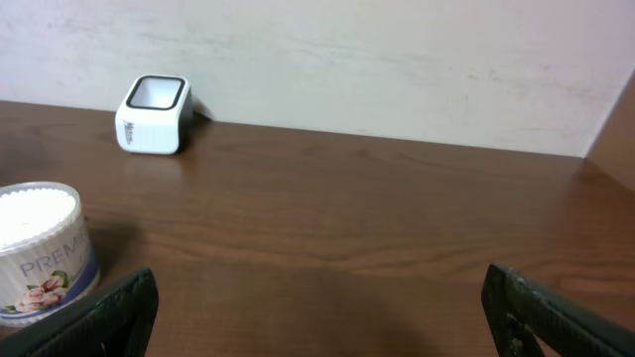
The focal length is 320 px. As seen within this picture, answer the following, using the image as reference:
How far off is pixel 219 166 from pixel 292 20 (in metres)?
0.266

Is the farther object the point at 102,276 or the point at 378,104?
the point at 378,104

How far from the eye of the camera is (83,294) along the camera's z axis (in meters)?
0.261

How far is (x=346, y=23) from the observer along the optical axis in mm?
526

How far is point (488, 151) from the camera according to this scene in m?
0.621

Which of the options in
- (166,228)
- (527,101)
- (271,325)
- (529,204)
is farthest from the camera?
(527,101)

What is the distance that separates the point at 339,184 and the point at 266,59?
26.2 centimetres

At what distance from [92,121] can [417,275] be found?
0.576m

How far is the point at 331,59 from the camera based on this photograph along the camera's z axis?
55.5 centimetres

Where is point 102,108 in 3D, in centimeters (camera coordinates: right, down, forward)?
(-39.5, -12.8, 59.6)

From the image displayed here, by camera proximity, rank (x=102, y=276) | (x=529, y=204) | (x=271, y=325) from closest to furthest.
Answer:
(x=271, y=325) → (x=102, y=276) → (x=529, y=204)

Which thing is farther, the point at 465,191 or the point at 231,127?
the point at 231,127

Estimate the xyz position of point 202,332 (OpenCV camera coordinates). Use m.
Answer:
(-0.088, 0.123, 0.253)

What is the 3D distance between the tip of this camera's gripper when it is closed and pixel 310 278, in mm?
225

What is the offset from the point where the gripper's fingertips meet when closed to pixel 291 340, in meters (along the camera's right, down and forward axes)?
(-0.018, 0.095, 0.160)

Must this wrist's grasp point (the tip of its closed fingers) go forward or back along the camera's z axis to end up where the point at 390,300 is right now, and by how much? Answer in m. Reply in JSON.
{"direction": "forward", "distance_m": 0.202}

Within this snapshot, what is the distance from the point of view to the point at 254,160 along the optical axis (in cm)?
49.7

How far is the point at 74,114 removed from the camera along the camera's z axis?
0.572m

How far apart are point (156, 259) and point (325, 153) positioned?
0.312 m

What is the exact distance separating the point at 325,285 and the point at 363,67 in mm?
397

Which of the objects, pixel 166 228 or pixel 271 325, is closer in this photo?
pixel 271 325

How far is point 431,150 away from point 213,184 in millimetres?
394

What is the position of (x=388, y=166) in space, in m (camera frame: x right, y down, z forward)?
(0.120, -0.018, 0.525)

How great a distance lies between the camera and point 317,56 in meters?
0.552

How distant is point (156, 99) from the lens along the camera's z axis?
492mm

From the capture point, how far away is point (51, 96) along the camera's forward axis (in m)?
0.584

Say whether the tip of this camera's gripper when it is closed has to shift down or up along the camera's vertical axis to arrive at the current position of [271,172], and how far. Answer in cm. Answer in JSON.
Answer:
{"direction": "up", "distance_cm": 4.2}
